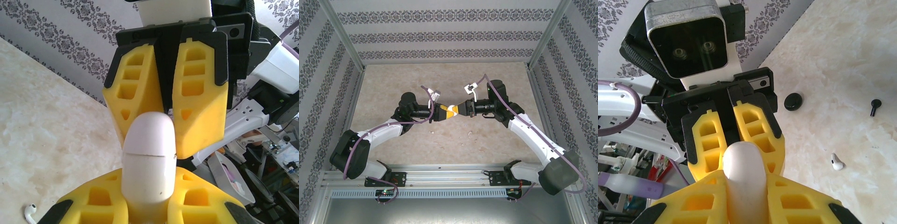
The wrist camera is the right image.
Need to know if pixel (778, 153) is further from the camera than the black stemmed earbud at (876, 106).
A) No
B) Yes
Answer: A) No
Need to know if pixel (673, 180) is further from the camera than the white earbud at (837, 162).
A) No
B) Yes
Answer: B) Yes
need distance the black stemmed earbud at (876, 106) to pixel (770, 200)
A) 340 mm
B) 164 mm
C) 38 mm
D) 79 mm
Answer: A) 340 mm
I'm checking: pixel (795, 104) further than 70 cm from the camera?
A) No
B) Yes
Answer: A) No
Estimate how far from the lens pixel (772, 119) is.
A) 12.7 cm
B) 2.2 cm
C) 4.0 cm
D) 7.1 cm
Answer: A) 12.7 cm
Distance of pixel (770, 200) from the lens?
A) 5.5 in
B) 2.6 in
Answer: B) 2.6 in
